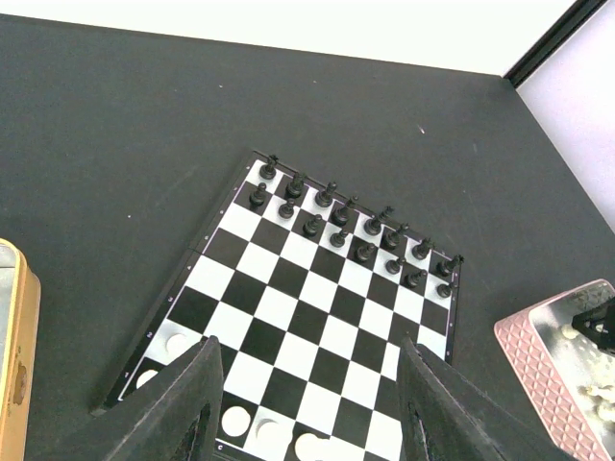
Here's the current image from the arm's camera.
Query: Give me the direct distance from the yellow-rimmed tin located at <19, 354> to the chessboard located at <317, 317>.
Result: roughly 21.9 centimeters
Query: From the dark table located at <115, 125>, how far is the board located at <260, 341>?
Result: roughly 26.3 centimeters
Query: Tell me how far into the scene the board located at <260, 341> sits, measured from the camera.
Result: roughly 31.3 centimeters
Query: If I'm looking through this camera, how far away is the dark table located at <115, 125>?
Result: roughly 38.0 centimeters
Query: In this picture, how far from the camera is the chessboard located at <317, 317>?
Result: roughly 34.1 centimeters
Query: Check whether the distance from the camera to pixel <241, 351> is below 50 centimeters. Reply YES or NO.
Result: YES
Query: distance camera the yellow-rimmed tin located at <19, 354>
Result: roughly 23.9 centimeters
